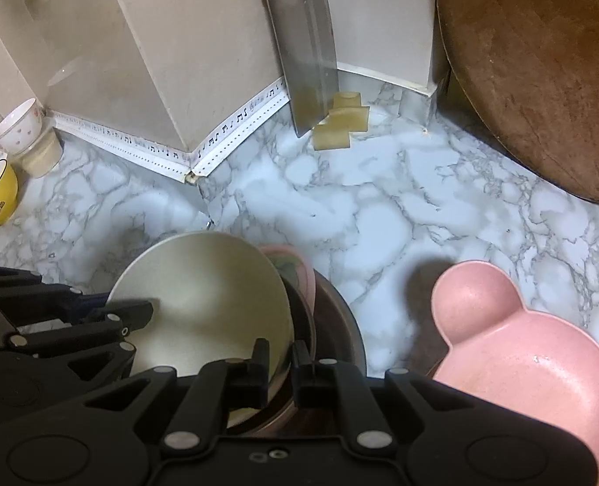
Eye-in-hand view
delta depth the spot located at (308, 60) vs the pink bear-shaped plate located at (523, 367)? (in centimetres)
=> 14.3
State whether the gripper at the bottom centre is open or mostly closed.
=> Mostly closed
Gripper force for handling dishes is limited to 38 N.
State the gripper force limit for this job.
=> 38 N
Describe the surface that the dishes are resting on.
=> White and grey marble-patterned surface
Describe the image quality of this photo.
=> Slightly soft and grainy, but clear
